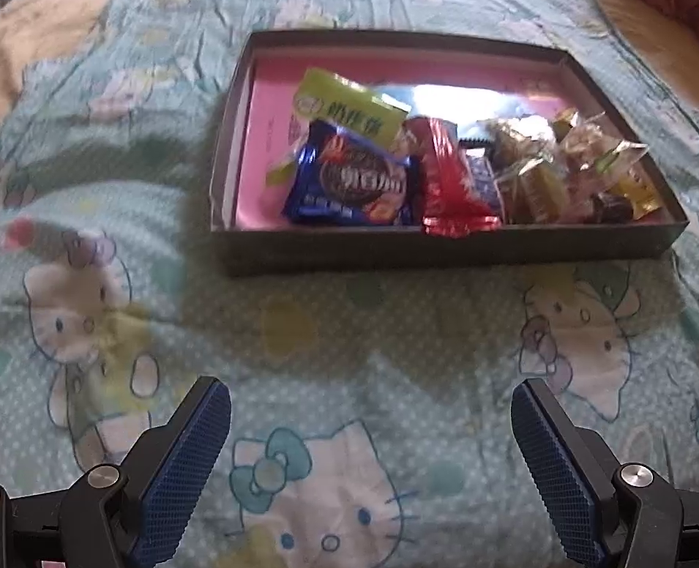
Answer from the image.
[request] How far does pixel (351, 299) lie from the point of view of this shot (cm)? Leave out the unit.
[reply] 23.1
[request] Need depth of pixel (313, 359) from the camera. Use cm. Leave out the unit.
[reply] 21.3
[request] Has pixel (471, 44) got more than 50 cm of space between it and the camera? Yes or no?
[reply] no
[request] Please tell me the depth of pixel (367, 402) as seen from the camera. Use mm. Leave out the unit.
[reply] 203
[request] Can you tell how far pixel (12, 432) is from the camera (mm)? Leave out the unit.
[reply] 170
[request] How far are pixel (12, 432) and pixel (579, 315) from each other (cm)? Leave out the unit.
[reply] 31.2
